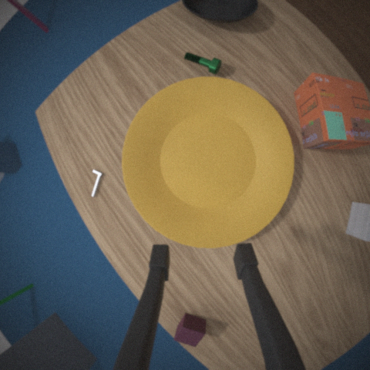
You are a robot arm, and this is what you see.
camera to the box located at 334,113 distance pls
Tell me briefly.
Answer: Looking through the camera, the box located at 334,113 is about 15.7 centimetres away.
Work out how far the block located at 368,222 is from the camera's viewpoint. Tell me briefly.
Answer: The block located at 368,222 sits 16.8 centimetres from the camera.
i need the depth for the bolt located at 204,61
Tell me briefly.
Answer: The bolt located at 204,61 has a depth from the camera of 21.7 centimetres.
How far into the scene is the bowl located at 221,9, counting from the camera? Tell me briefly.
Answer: The z-distance from the camera to the bowl located at 221,9 is 22.4 centimetres.
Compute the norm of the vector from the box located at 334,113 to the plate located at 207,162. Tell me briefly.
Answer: Between the box located at 334,113 and the plate located at 207,162, the distance is 16.5 centimetres.
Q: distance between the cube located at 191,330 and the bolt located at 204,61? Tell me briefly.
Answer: The cube located at 191,330 and the bolt located at 204,61 are 35.9 centimetres apart.
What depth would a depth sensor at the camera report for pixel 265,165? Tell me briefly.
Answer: From where the picture was taken, pixel 265,165 is about 21.9 centimetres away.
